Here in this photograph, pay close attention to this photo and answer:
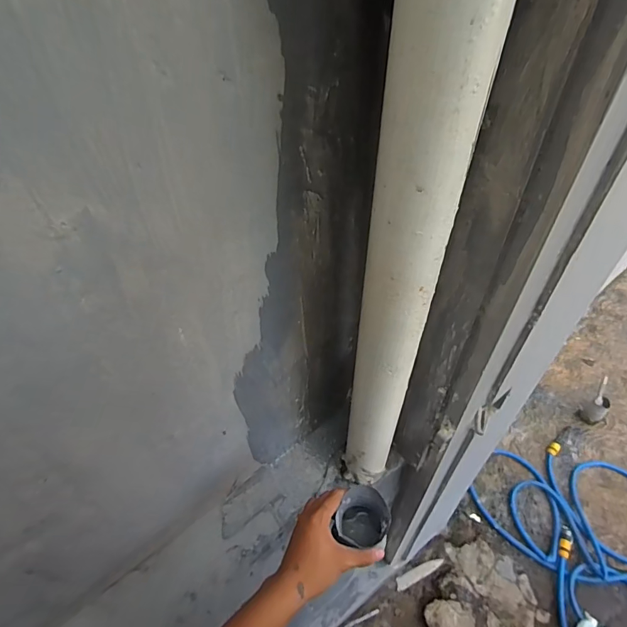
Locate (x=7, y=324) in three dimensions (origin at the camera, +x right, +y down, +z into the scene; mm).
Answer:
(-233, 8, 317)

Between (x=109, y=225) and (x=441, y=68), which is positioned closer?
(x=441, y=68)

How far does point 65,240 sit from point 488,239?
14.66 inches

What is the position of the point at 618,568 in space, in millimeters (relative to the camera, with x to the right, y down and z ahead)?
(1053, 879, 1439)

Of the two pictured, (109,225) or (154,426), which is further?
(154,426)

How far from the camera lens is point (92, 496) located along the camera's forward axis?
49.1 centimetres

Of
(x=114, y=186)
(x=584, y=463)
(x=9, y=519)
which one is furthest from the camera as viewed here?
(x=584, y=463)

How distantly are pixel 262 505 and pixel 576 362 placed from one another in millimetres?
1837

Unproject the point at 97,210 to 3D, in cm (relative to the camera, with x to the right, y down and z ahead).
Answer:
(-16.1, -7.7, 31.1)

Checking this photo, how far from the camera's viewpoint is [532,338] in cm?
74.8

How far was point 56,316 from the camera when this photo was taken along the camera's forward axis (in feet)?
1.117

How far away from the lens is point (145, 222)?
1.112ft

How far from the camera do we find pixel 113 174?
0.996ft

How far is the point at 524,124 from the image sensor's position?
334 mm

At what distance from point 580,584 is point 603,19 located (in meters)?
1.750

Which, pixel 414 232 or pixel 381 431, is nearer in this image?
pixel 414 232

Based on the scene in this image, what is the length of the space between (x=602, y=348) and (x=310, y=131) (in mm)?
2192

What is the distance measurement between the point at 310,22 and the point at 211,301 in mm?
269

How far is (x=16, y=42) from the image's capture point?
0.761 ft

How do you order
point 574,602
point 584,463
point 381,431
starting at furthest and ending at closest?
point 584,463 → point 574,602 → point 381,431

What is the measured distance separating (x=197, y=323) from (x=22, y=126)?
23.7 centimetres

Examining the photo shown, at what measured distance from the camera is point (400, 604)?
1.357 meters

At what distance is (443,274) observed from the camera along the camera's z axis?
48.4 centimetres
